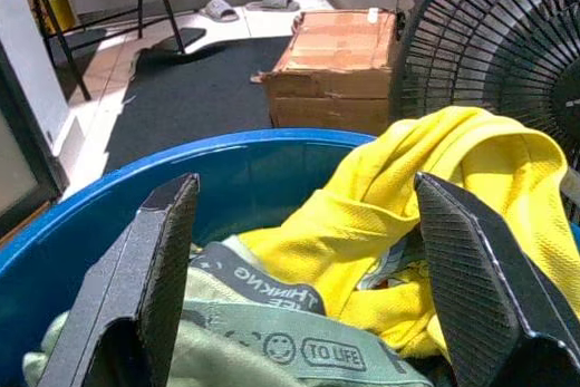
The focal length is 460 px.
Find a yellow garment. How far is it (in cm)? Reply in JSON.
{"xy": [332, 242], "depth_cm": 26.5}
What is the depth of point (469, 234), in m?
0.09
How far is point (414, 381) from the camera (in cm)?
21.5
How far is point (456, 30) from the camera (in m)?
0.39
